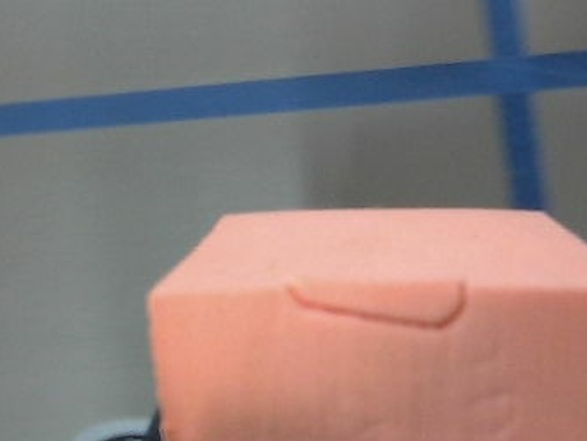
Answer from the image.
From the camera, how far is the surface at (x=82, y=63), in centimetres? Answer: 24.1 cm
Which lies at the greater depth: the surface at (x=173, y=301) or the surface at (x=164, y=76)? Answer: the surface at (x=164, y=76)
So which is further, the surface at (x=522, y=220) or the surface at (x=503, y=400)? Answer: the surface at (x=522, y=220)
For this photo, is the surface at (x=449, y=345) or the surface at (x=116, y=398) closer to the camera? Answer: the surface at (x=449, y=345)
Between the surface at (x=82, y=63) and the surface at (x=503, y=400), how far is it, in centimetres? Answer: 18.1 cm
